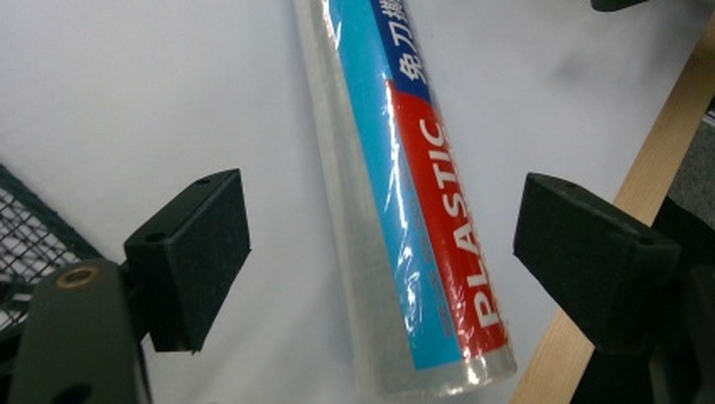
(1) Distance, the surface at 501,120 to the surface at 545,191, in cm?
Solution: ~13.1 cm
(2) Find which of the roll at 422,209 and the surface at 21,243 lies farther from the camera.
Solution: The surface at 21,243
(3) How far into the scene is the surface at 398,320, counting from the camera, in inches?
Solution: ~4.8 in
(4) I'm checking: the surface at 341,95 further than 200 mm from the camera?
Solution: No
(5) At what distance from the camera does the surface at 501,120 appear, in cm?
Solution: ~21.0 cm
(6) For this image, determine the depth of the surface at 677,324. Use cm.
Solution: ~6.4 cm
